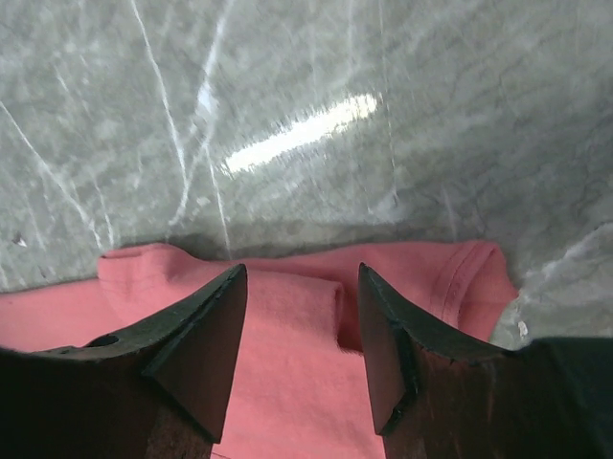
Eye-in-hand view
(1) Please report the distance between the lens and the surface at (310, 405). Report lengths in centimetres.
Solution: 20.7 centimetres
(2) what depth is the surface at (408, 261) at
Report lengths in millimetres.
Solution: 157 millimetres
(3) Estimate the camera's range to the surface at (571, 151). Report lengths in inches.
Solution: 5.4 inches
